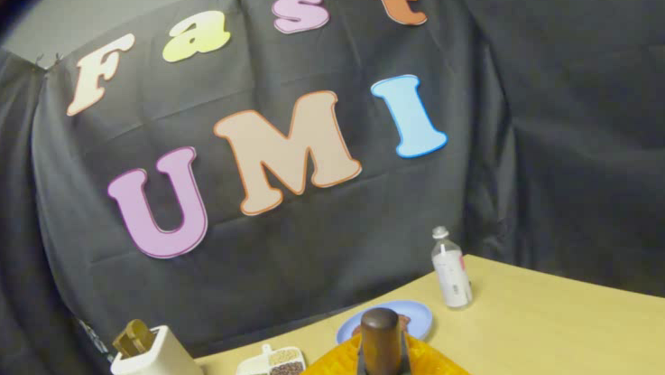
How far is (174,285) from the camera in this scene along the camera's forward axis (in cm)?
76.1

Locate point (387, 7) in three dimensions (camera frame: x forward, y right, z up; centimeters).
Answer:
(99.0, 17.3, 86.2)

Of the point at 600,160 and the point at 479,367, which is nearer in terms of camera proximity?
the point at 479,367

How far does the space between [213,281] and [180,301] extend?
141 millimetres

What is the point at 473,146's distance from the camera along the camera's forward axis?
95.2 cm

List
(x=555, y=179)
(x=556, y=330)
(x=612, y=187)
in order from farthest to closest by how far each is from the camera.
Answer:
(x=555, y=179), (x=612, y=187), (x=556, y=330)

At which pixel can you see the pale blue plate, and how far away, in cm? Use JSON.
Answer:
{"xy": [420, 320], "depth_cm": 53.3}

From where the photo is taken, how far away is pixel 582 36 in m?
0.576

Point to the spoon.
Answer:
(380, 351)

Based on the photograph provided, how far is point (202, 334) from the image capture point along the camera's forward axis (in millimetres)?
762

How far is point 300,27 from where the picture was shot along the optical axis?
915mm

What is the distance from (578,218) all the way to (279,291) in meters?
1.055

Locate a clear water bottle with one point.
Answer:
(451,270)

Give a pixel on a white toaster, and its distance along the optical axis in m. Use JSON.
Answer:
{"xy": [163, 372], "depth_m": 0.346}

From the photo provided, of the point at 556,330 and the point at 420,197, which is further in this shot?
the point at 420,197

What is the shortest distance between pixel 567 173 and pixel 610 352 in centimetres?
80.2

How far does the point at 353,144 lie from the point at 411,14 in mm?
721

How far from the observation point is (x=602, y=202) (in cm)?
66.5

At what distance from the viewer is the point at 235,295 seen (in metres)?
0.800

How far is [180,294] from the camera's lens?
76.3 centimetres

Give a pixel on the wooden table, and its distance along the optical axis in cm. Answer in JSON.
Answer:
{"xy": [580, 363], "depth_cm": 22.3}

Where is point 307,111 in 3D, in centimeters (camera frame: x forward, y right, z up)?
(90.2, -8.6, 27.3)
